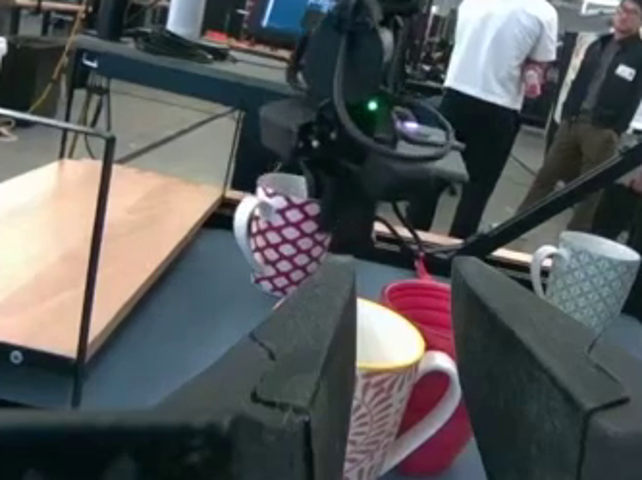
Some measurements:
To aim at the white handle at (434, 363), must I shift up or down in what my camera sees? down
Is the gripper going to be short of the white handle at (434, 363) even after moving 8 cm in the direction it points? yep
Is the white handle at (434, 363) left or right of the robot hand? right
